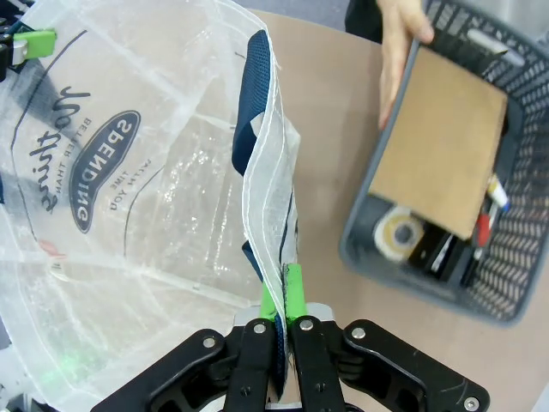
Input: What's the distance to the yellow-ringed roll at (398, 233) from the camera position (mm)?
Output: about 360 mm
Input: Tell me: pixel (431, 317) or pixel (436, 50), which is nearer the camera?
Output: pixel (436, 50)
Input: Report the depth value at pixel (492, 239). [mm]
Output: about 329 mm
